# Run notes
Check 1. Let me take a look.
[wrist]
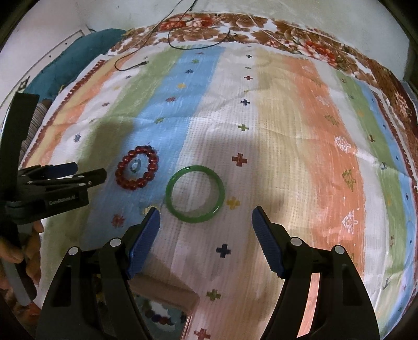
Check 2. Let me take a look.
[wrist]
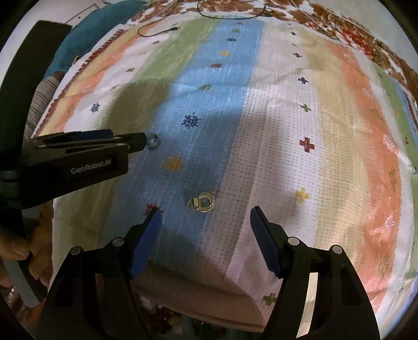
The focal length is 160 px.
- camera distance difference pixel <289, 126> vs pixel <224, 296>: 4.6 cm
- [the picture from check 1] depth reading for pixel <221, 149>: 22.1 cm
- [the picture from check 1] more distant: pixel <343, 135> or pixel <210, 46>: pixel <210, 46>
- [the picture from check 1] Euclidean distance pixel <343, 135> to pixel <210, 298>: 34.4 cm
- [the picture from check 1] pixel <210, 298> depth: 13.7 cm
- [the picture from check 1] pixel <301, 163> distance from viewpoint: 20.1 cm
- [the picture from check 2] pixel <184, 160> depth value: 17.5 cm
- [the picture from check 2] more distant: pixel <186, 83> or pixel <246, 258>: pixel <186, 83>
